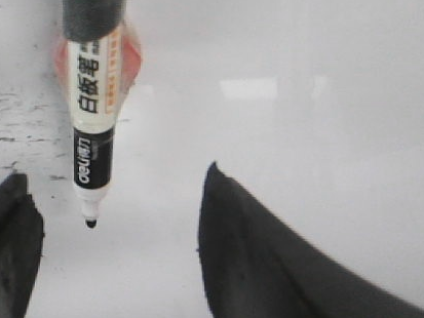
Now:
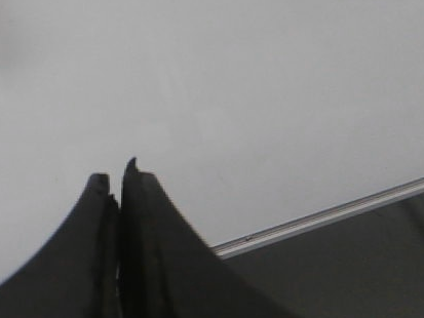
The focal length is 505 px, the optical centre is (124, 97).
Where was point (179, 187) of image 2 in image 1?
out of view
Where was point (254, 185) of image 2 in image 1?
out of view
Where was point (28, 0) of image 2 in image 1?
[237, 89]
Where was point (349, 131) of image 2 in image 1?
out of view
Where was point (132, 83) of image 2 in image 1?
[345, 208]
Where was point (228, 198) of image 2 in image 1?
out of view
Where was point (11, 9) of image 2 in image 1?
[205, 99]
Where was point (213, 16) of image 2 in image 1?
out of view
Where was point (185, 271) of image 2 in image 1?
on the gripper
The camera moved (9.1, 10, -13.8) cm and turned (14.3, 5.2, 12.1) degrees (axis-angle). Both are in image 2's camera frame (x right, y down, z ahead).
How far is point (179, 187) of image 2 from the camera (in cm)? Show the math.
Same point in image 1: out of view, so can't triangulate
Estimated depth ≈ 40.6 cm
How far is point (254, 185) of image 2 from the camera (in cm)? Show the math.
Same point in image 1: out of view, so can't triangulate
Estimated depth ≈ 41.7 cm
